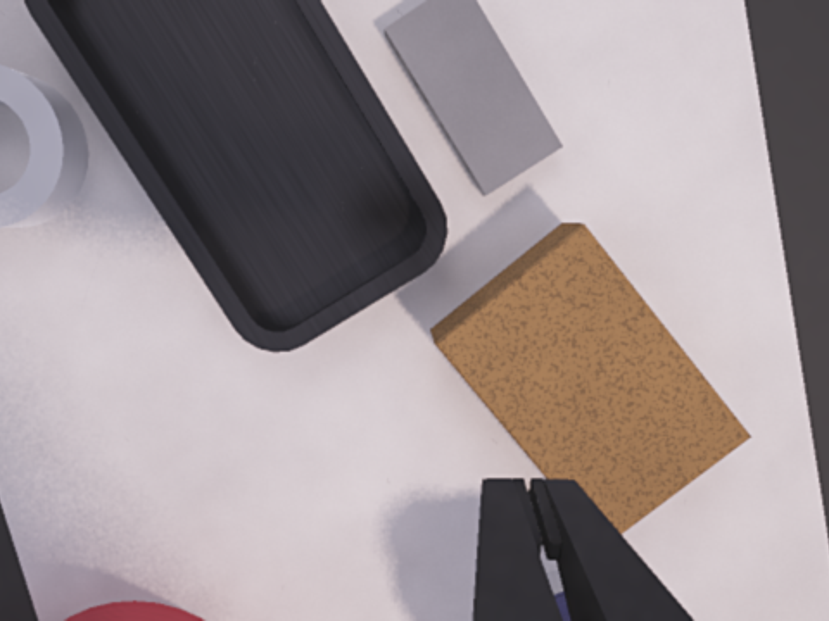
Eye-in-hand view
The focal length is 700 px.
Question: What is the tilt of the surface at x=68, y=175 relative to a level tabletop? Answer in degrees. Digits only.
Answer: 89

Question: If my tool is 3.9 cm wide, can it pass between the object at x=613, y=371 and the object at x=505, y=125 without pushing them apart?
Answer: no

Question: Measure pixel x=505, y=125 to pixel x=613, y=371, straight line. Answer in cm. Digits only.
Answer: 8.8

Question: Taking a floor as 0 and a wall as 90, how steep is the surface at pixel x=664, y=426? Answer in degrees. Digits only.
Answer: 0

